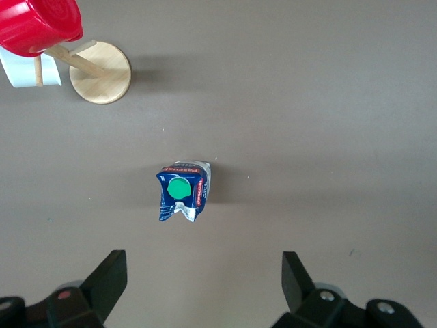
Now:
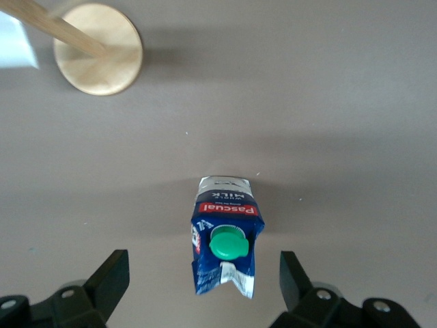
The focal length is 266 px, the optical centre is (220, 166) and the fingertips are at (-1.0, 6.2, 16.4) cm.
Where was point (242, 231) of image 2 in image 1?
[187, 181]
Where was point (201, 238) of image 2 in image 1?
[162, 185]
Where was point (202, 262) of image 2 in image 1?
[163, 201]
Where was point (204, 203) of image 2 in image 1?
[166, 167]
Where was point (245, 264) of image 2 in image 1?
[189, 201]
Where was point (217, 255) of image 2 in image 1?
[172, 195]
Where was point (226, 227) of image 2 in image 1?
[177, 178]
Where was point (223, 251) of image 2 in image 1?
[175, 192]
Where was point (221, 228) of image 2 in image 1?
[174, 179]
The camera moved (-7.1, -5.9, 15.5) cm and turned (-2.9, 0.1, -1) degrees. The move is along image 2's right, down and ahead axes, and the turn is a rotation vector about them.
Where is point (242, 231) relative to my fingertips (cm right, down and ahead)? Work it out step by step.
Match in image 1: (187, 181)
Lens distortion: small
With the camera's turn undone = (187, 181) rotated by (2.9, -0.1, 1) degrees = (186, 167)
Disparity in y = 167 - 231 = -64 px
Pixels from centre = 167 - 166 = 1 px
Depth = (focal length * move down - pixels from centre * move ahead) / disparity = (266 * (-5.9) - 1 * 15.5) / (-64) = (-1569.4 - 15.5) / (-64) = -1584.9 / (-64) = 24.8 cm
Right of the camera = (x - centre x) * depth / focal length = (242 - 220) * 24.8 / 266 = 2.1 cm
Down from the camera = (y - centre y) * depth / focal length = (231 - 166) * 24.8 / 266 = 6.1 cm
From the fingertips = (right, down, depth) - fingertips = (2.1, 6.1, 24.8) - (-1.0, 6.2, 16.4) = (3.1, -0.1, 8.4) cm
Between the fingers? no
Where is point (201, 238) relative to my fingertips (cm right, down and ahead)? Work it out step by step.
Match in image 1: (162, 185)
Lens distortion: small
With the camera's turn undone = (162, 185) rotated by (2.9, -0.1, 1) degrees = (161, 170)
Disparity in y = 170 - 238 = -68 px
Pixels from centre = 170 - 166 = 4 px
Depth = (focal length * move down - pixels from centre * move ahead) / disparity = (266 * (-5.9) - 4 * 15.5) / (-68) = (-1569.4 - 62) / (-68) = -1631.4 / (-68) = 24.0 cm
Right of the camera = (x - centre x) * depth / focal length = (201 - 220) * 24.0 / 266 = -1.7 cm
Down from the camera = (y - centre y) * depth / focal length = (238 - 166) * 24.0 / 266 = 6.5 cm
From the fingertips = (right, down, depth) - fingertips = (-1.7, 6.5, 24.0) - (-1.0, 6.2, 16.4) = (-0.7, 0.3, 7.6) cm
Between the fingers? no
